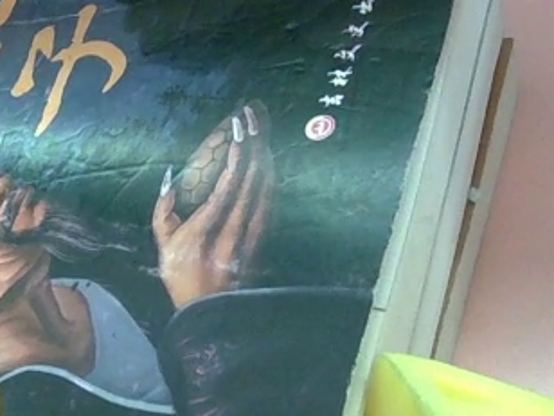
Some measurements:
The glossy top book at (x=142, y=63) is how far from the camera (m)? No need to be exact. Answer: 0.15 meters
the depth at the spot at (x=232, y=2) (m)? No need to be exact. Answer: 0.15 meters
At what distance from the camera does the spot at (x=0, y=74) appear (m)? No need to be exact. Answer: 0.16 meters
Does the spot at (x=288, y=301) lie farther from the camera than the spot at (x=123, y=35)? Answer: No
